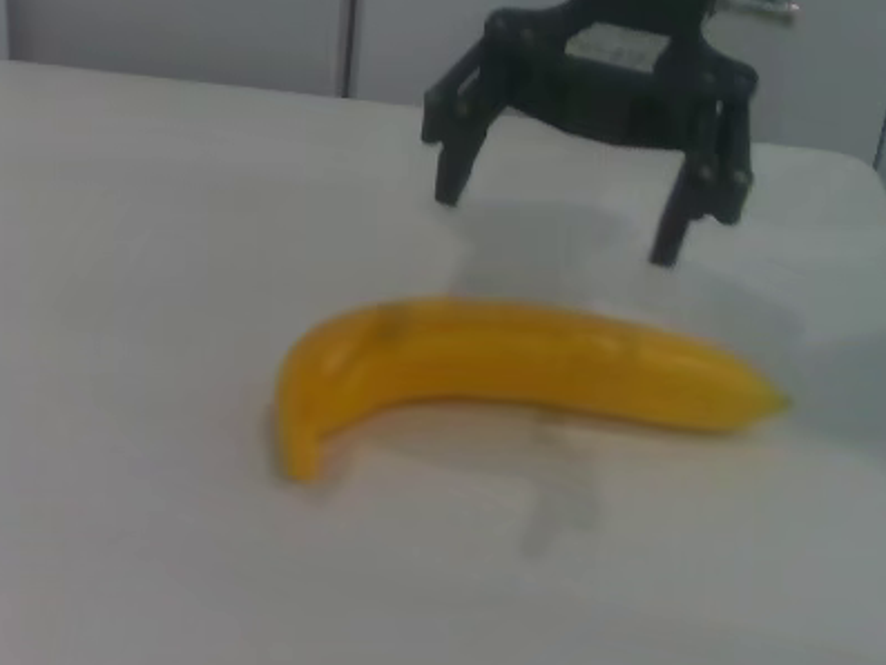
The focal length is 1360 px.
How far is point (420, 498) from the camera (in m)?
0.444
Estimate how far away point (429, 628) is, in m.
0.384
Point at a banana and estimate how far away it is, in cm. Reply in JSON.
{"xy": [530, 367], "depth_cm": 48.8}
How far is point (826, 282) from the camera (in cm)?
62.2
